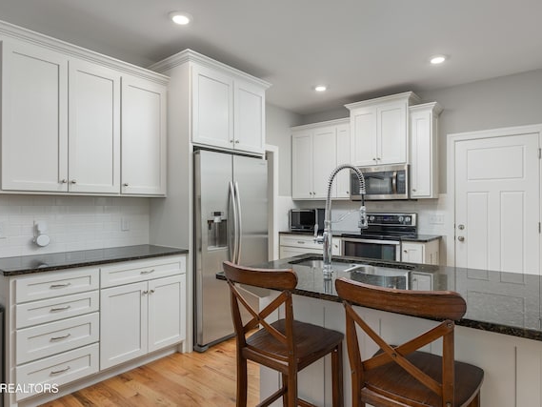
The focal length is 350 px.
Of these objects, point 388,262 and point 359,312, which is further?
point 388,262

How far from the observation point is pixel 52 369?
229cm

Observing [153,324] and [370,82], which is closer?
[153,324]

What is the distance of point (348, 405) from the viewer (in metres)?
1.70

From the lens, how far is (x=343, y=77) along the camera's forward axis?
12.9 feet

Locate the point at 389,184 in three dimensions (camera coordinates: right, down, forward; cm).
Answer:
(143, -23, 423)

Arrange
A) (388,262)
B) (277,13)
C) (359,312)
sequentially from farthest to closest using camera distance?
(277,13), (388,262), (359,312)

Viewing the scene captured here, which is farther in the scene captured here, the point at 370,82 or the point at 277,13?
the point at 370,82

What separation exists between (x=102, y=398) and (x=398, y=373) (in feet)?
6.65

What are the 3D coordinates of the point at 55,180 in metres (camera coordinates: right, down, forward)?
(-1.55, -0.16, 2.56)

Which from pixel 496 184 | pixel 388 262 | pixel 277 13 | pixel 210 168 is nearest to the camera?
pixel 388 262

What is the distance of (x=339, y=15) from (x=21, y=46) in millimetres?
2239

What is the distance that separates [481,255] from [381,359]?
11.0ft

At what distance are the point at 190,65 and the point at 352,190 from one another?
2.55 metres

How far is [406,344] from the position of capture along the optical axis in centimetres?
113

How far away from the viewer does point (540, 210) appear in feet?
11.7

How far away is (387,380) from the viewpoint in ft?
4.07

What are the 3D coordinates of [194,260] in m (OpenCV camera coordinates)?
(-0.67, 0.50, 3.11)

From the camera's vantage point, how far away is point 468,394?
113 cm

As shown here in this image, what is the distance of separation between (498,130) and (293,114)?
2.70 metres

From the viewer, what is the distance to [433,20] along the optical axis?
268 cm

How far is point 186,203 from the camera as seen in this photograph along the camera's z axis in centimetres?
307

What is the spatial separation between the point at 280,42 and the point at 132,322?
2.62m
